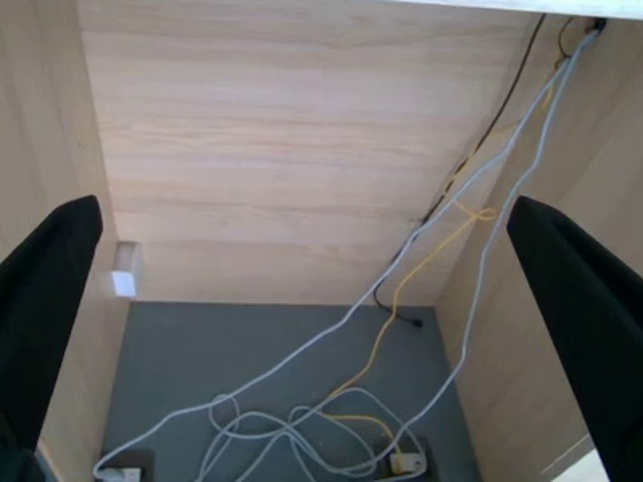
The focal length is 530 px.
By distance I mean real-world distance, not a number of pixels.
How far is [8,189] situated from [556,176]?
30.85 inches

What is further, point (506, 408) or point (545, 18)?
point (506, 408)

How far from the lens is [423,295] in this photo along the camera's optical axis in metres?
1.297

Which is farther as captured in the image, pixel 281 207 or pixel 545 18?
pixel 281 207

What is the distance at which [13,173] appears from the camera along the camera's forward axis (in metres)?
0.543

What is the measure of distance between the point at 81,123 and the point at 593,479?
0.954 m

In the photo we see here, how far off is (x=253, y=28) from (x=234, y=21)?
1.18 inches

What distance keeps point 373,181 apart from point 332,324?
380 millimetres

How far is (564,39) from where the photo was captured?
2.750ft

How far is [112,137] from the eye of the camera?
34.77 inches

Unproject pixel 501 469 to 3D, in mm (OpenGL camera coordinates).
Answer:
(330, -423, -1038)

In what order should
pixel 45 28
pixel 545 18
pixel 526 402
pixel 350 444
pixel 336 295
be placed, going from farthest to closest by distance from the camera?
pixel 336 295
pixel 350 444
pixel 526 402
pixel 545 18
pixel 45 28

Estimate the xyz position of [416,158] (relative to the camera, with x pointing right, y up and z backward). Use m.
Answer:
(0.170, 0.148, -1.001)

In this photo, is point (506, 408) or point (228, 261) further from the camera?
point (228, 261)

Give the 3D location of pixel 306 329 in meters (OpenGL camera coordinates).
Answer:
(-0.036, -0.203, -1.228)

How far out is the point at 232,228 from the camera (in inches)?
42.31

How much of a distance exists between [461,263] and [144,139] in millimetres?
705

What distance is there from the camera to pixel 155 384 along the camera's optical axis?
109.4 centimetres

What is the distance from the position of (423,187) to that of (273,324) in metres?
0.454

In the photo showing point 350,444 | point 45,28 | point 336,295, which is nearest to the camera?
point 45,28

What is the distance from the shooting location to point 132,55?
0.788 metres

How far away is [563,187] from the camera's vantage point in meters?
0.879

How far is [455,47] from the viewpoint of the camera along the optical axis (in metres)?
0.853
